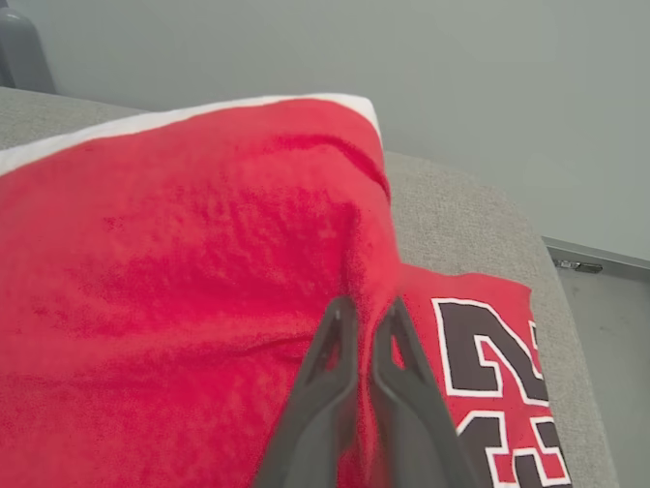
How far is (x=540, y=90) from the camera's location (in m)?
0.54

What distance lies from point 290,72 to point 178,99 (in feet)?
0.49

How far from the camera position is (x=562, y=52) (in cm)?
50.3

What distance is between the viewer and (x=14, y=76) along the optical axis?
57.3 centimetres

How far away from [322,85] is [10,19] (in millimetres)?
336

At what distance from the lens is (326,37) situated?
0.52 m

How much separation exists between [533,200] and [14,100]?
2.000ft

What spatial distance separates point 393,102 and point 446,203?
0.30 metres

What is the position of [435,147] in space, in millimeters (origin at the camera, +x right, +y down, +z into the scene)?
(144, -125, 621)

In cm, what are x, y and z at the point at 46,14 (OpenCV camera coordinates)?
(-29.8, -24.6, 53.3)

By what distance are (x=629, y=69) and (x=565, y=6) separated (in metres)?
0.11

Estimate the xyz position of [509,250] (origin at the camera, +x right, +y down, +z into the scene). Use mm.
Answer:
(117, 4, 298)

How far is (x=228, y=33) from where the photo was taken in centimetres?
52.9

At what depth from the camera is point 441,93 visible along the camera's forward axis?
1.836 ft

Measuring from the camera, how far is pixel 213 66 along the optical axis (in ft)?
1.84

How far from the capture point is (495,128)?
0.59 meters

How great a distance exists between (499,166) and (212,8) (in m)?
0.40

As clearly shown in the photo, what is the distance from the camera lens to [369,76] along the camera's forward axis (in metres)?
0.55
